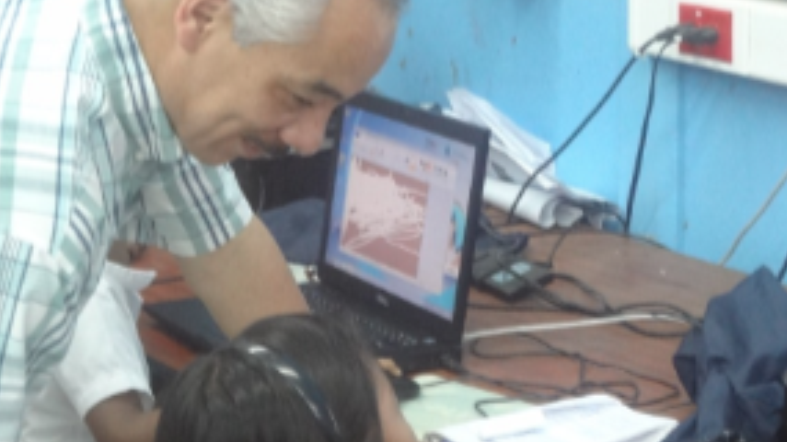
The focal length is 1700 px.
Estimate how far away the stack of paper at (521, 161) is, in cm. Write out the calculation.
Opposite edges: (445, 108), (616, 229)
True size ≈ 33.6 cm
Size in the image = √((616 − 445)² + (229 − 108)²) = 209 px
Depth = focal length × true size / size in the image = 1700 × 33.6 / 209 = 273.3 cm
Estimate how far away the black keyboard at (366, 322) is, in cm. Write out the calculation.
Opposite edges: (301, 287), (413, 348)
True size ≈ 17.0 cm
Size in the image = √((413 − 301)² + (348 − 287)²) = 128 px
Depth = focal length × true size / size in the image = 1700 × 17.0 / 128 = 225.8 cm
